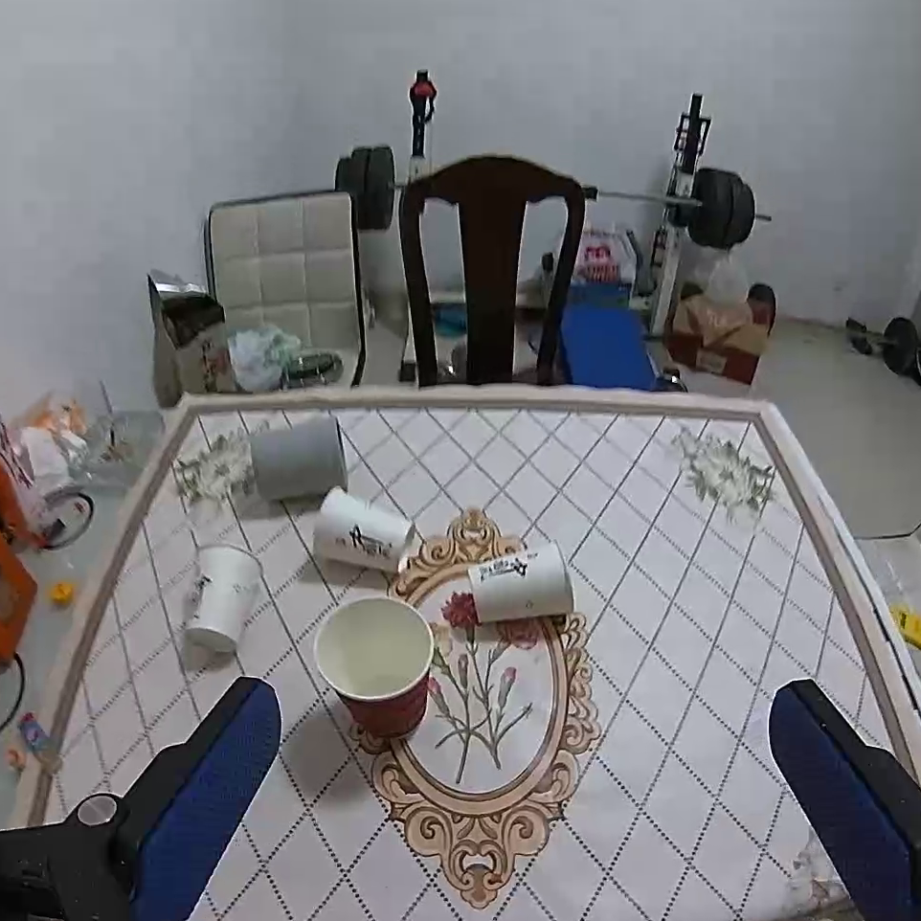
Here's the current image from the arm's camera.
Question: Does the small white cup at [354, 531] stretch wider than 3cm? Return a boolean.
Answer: True

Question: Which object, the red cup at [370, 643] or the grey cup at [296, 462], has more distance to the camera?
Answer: The grey cup is deeper.

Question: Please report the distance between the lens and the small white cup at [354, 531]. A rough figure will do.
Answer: 22in, roughly.

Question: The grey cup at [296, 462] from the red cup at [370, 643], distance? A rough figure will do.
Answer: About 11in.

